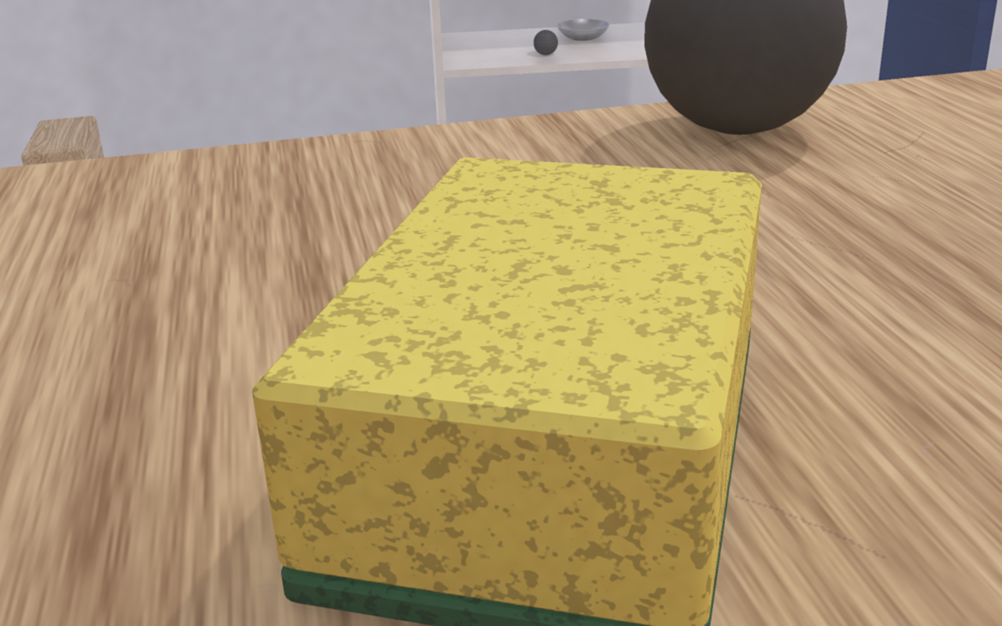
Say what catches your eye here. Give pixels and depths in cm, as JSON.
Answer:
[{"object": "sponge", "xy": [522, 403], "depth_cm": 15.0}]

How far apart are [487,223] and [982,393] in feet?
0.35

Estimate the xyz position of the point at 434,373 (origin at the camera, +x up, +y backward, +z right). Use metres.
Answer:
(-0.009, -0.158, -0.010)

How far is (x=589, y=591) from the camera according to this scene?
157 mm

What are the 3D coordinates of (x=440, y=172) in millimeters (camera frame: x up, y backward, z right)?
(46, -357, -20)

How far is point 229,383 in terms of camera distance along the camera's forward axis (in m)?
0.24

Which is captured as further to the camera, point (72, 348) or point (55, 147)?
point (55, 147)

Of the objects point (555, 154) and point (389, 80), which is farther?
point (389, 80)

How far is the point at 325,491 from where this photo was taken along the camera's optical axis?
0.531ft

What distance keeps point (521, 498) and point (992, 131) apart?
28.9cm

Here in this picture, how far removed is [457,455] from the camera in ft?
0.50

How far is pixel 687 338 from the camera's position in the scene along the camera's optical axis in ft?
0.54

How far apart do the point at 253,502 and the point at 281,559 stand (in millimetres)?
31

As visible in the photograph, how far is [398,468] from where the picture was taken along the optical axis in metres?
0.16

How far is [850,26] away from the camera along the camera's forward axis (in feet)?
8.53

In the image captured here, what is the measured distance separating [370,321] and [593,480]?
47 mm

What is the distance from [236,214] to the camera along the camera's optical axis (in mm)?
329

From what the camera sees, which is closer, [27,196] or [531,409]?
[531,409]
